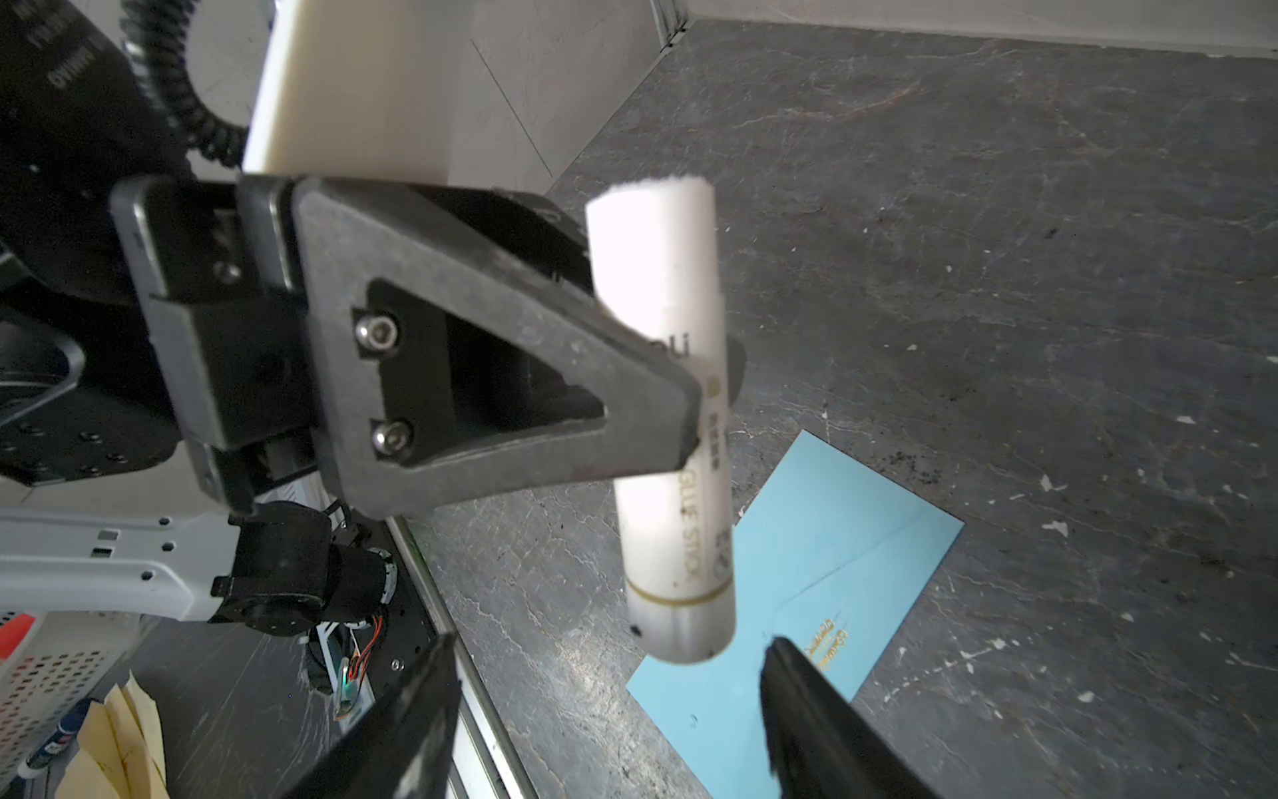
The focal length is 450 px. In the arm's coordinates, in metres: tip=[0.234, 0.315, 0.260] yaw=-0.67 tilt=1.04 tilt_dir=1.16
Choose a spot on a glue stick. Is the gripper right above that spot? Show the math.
Glue stick: pixel (674, 553)
Going straight down, the gripper lands at: (759, 666)
Error right in the image: about 0.020 m (as if seen from straight overhead; perspective puts the point's pixel left of the landing spot)
Error up in the image: about 0.016 m
Image right, in the arm's axes = (cos(yaw), sin(yaw)) = (cos(-0.67), sin(-0.67)) = (0.784, -0.621)
Image up, in the arm's axes = (-sin(yaw), cos(yaw)) = (0.621, 0.784)
Move = error right * image right + error up * image up = 0.020 * (0.784, -0.621) + 0.016 * (0.621, 0.784) = (0.026, 0.000) m
Goal = tip + move = (0.234, 0.315) + (0.026, 0.000) = (0.260, 0.315) m
Length of the move = sqrt(0.026^2 + 0.000^2) = 0.026 m
Lined up (within 0.02 m)? 0.026 >= 0.02, so no
